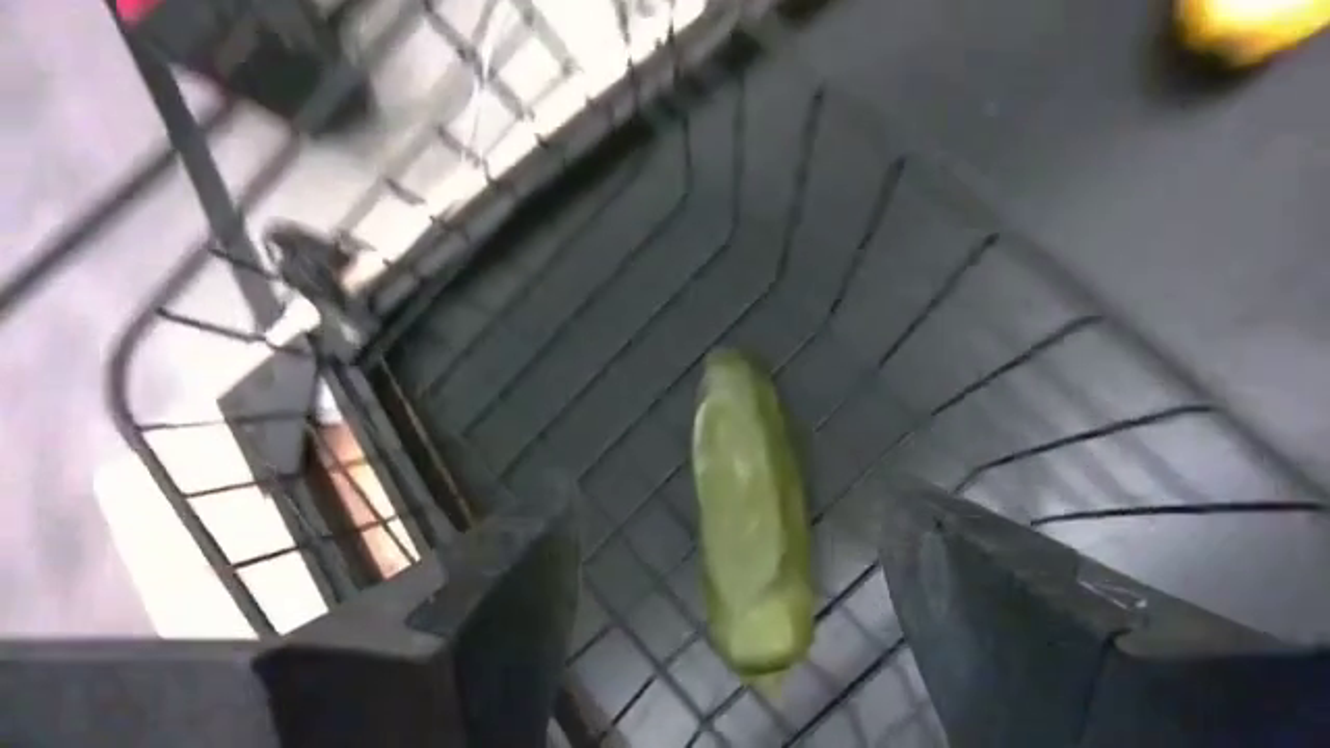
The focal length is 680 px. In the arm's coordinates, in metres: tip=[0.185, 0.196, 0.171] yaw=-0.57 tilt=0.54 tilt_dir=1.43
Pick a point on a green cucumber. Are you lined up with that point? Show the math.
Green cucumber: at (751, 510)
Going straight down, the gripper lands at: (797, 482)
Gap right in the picture ≈ -0.017 m
Gap up in the picture ≈ -0.009 m
Picture right, in the arm's axes = (cos(yaw), sin(yaw)) = (cos(-0.57), sin(-0.57)) = (0.842, -0.540)
Picture up, in the arm's axes = (-sin(yaw), cos(yaw)) = (0.540, 0.842)
Move = gap right × picture right + gap up × picture up = -0.017 × (0.842, -0.540) + (-0.009) × (0.540, 0.842) = (-0.019, 0.002) m
Goal = tip + move = (0.185, 0.196) + (-0.019, 0.002) = (0.166, 0.198) m
Distance to move = √((-0.019)² + 0.002²) = 0.019 m
Lined up (within 0.02 m)? 0.019 < 0.02, so yes
